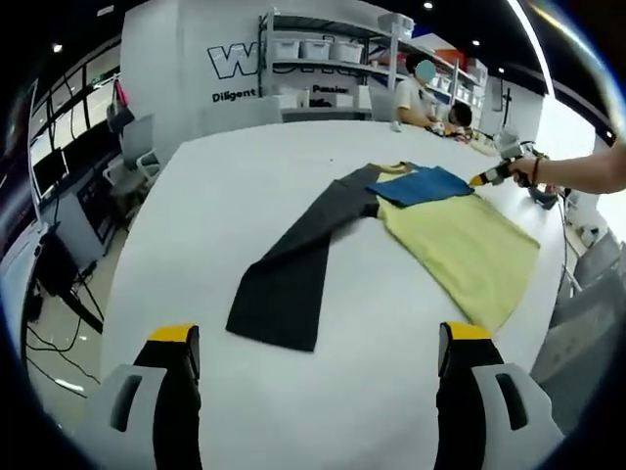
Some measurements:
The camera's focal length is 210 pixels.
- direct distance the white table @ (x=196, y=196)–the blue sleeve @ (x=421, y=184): 489 millimeters
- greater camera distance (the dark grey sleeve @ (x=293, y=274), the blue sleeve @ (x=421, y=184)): the blue sleeve
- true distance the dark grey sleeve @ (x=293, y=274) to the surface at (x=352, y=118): 2800 millimeters
